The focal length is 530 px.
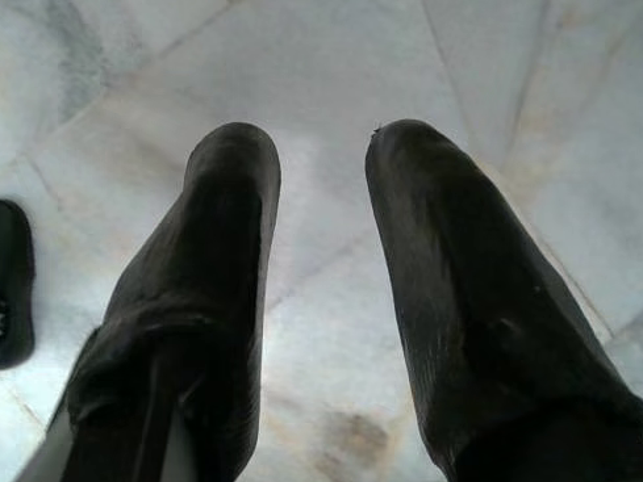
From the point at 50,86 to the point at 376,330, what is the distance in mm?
482

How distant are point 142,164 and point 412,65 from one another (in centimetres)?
34.8

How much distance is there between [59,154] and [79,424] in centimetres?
59.3

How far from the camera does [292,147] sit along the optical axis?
0.636m

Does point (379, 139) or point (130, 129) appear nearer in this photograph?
point (379, 139)

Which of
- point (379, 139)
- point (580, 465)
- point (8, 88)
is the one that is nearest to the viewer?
point (580, 465)

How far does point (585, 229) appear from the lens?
68.0 cm

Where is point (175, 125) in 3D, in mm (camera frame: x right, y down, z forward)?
(-172, -136, 618)

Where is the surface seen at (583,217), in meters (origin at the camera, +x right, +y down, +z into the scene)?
(0.330, -0.030, 0.679)

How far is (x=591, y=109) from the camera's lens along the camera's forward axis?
26.52 inches

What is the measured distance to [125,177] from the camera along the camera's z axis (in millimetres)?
615

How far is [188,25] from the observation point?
62.1cm

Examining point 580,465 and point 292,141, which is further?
point 292,141

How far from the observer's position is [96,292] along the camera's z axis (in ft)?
2.059

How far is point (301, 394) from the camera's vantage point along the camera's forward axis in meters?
0.656

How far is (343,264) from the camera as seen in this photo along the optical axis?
2.138ft

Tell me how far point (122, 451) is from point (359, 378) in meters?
0.596

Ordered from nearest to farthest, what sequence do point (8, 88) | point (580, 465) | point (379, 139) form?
point (580, 465) < point (379, 139) < point (8, 88)

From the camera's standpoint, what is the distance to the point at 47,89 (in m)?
0.600

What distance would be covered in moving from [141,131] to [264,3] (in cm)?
21.6

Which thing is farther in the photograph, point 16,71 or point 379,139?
point 16,71

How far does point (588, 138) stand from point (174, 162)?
51.6cm

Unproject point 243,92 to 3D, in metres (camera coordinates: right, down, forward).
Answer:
(-0.093, -0.178, 0.628)
